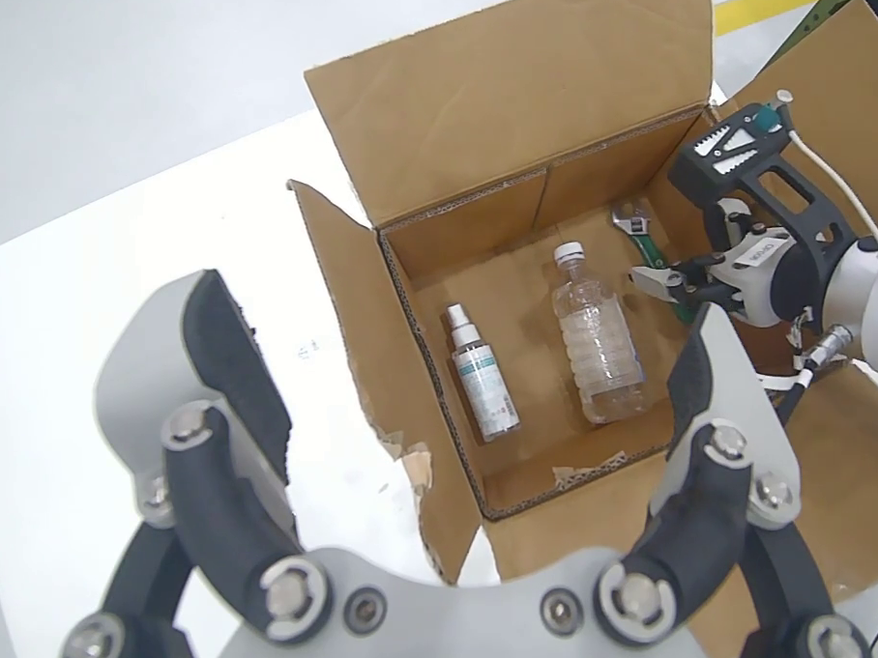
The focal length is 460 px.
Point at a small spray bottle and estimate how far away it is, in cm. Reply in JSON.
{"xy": [482, 382], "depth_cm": 45.7}
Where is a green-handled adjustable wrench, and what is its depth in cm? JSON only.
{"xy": [629, 218], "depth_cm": 52.4}
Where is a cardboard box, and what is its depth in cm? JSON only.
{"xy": [491, 137], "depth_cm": 35.8}
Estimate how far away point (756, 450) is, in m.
0.087
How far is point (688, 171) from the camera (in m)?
0.277
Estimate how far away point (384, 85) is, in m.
0.318
